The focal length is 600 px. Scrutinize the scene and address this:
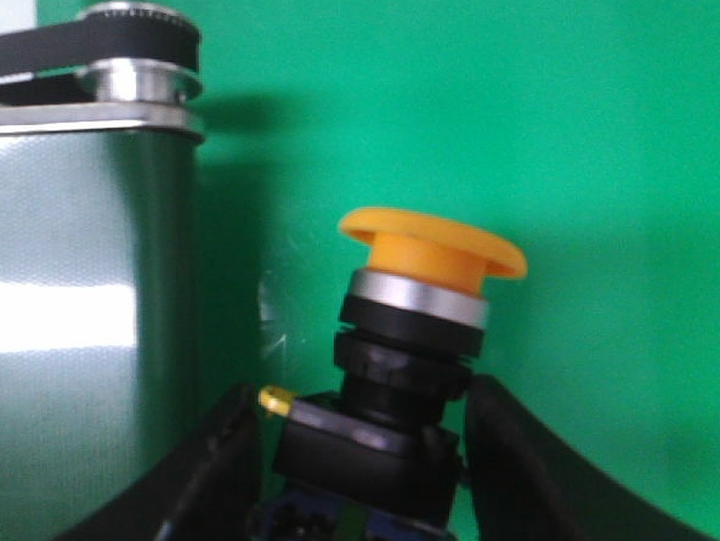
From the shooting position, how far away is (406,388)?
107mm

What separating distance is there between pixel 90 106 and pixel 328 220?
0.286ft

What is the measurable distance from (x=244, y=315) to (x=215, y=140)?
5.9 centimetres

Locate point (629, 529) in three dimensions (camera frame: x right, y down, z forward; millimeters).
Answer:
(30, 29, 68)

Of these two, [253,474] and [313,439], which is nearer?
[253,474]

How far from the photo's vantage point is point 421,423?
0.338 ft

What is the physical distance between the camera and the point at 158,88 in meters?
0.136

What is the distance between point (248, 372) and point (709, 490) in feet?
0.529

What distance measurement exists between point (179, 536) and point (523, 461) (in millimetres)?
47

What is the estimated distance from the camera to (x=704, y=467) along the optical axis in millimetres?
207

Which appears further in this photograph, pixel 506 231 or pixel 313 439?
pixel 506 231

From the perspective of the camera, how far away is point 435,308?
0.362 feet

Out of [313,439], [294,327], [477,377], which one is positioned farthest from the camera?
[294,327]

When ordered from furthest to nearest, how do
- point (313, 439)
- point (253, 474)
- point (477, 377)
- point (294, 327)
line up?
1. point (294, 327)
2. point (477, 377)
3. point (313, 439)
4. point (253, 474)

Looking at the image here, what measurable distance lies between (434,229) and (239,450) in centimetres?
5.3

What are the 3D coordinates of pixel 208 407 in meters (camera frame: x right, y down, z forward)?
(-0.049, 0.044, 0.194)

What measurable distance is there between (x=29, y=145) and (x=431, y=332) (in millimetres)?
96

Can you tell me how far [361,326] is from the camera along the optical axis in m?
0.113

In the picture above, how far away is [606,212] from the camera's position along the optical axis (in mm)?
210

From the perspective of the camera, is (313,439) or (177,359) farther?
(177,359)

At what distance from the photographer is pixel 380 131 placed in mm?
206

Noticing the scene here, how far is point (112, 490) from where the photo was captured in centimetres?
13.0

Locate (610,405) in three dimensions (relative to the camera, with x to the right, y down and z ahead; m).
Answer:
(0.085, 0.046, 0.206)
